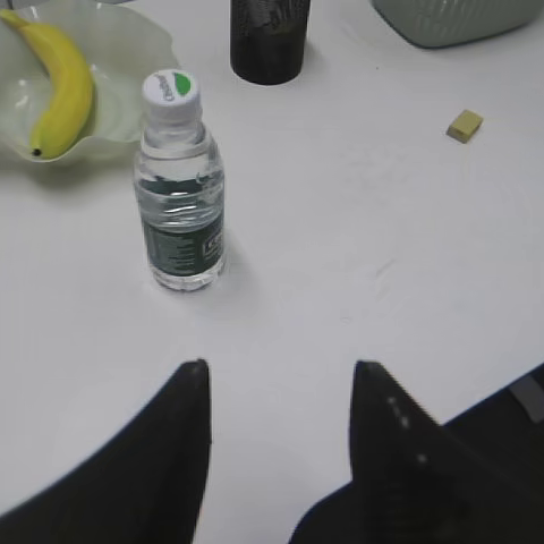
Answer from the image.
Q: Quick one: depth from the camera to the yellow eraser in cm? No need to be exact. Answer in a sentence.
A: The yellow eraser has a depth from the camera of 54 centimeters.
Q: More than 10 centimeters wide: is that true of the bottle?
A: No
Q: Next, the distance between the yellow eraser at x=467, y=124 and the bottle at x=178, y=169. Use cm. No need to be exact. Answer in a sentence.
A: The vector from the yellow eraser at x=467, y=124 to the bottle at x=178, y=169 has a length of 33 centimeters.
